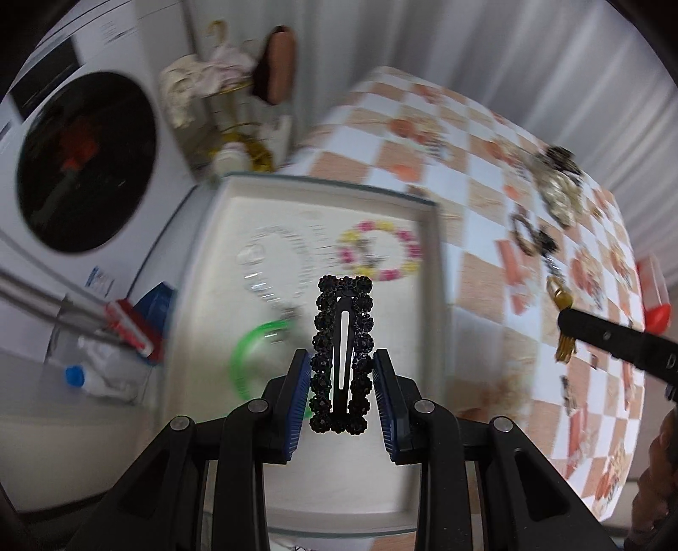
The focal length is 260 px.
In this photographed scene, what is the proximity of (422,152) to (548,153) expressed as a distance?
320 mm

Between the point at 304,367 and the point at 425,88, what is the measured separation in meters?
0.57

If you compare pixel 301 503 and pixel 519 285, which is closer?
pixel 301 503

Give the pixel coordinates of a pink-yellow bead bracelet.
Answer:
[382,250]

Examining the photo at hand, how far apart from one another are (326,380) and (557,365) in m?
0.29

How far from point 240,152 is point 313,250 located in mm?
690

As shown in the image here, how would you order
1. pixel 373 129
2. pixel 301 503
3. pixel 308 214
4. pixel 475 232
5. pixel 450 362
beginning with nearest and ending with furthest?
pixel 301 503
pixel 450 362
pixel 308 214
pixel 475 232
pixel 373 129

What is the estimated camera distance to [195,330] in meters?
0.20

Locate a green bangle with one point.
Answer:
[250,356]

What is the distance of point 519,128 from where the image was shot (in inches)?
16.52

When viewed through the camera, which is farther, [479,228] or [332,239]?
[479,228]

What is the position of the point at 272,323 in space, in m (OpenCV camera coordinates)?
(-0.056, 0.027, 0.203)

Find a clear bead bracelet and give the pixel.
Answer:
(271,263)

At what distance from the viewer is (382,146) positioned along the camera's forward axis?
0.31 meters

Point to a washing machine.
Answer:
(81, 161)

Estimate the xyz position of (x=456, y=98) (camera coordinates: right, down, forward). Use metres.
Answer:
(0.246, -0.411, 0.413)

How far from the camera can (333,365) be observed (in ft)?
0.41

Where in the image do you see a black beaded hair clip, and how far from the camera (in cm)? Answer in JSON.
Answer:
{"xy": [342, 352], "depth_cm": 12.5}

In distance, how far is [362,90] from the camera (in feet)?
1.20

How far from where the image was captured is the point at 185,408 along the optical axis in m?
0.17

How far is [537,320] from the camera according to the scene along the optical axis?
0.800 feet

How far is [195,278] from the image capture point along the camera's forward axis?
0.663ft

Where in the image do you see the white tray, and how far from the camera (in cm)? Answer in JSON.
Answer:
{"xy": [432, 254], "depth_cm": 23.0}
